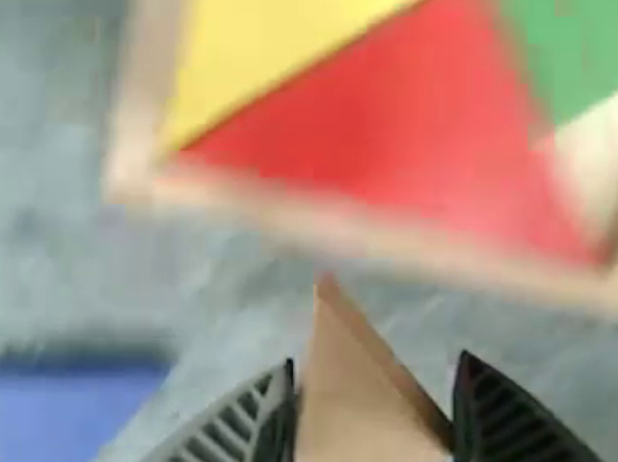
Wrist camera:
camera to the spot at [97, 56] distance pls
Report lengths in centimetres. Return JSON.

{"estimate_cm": 16.4}

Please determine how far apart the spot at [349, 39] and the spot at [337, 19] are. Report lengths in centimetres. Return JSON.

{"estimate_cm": 0.4}

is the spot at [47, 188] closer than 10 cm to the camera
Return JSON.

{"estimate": false}

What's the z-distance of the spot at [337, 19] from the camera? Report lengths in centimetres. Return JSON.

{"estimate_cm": 15.5}

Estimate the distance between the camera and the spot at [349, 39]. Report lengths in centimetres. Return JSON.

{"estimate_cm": 15.6}

